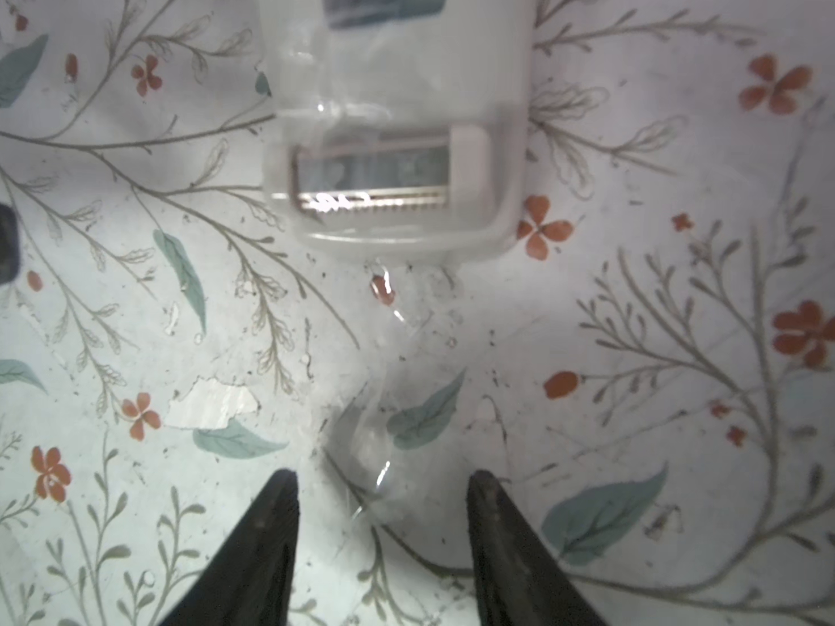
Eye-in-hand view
[request] For alignment with the serrated cutter at pixel (372, 199), how should the TCP move sideways and vertically in the tool frame?
Options: left 0 centimeters, then down 7 centimeters | left 0 centimeters, then up 7 centimeters
[reply] left 0 centimeters, then up 7 centimeters
